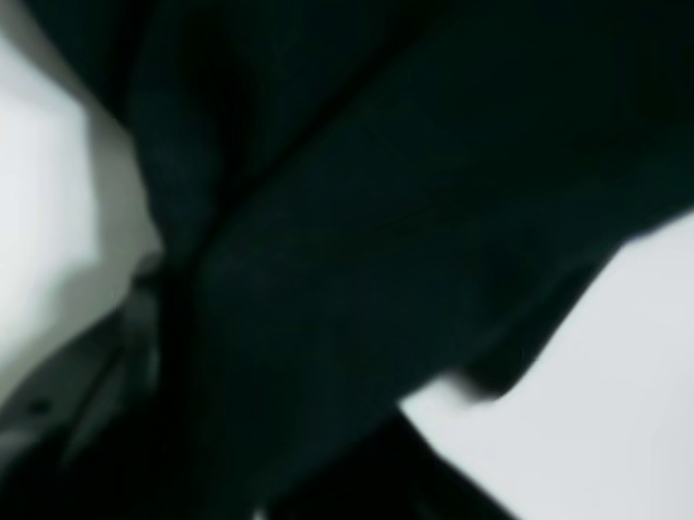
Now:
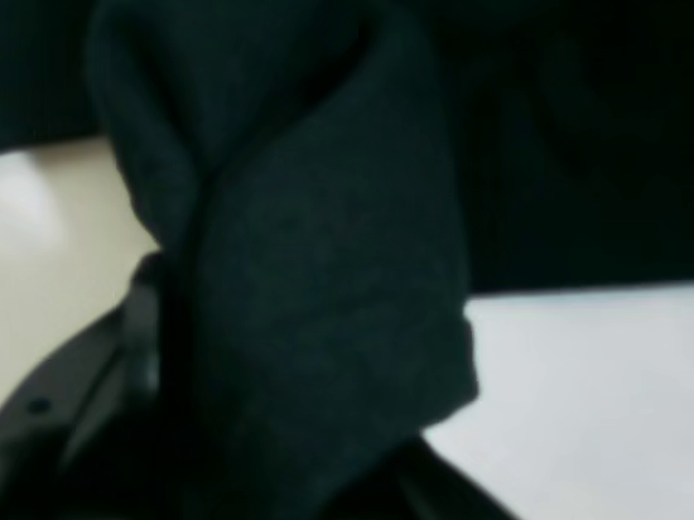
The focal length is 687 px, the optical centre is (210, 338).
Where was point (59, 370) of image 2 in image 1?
on the gripper
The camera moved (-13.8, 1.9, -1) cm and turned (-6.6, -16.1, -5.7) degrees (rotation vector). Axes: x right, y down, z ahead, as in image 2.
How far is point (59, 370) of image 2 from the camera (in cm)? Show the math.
Same point in image 1: it moves with the camera, so can't triangulate
Depth: about 9.4 cm
